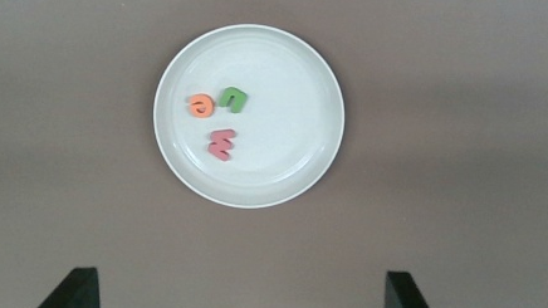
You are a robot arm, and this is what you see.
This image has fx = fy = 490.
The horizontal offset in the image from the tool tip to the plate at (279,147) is 16 mm right.
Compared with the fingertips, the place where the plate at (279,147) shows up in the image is higher.
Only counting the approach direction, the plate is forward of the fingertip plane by 370 mm.
